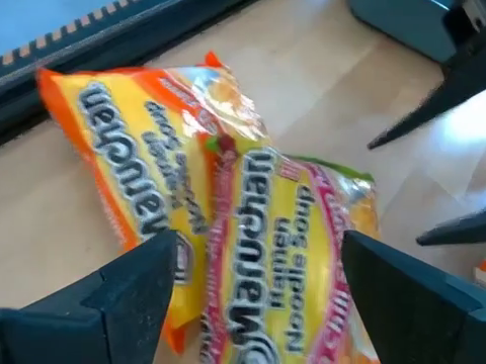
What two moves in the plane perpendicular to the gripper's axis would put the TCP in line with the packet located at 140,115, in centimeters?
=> Left 5.1 cm, up 3.4 cm.
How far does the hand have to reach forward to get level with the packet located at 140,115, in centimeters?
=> 5.6 cm.
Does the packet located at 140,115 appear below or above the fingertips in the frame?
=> Above.
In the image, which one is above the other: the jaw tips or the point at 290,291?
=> The jaw tips.
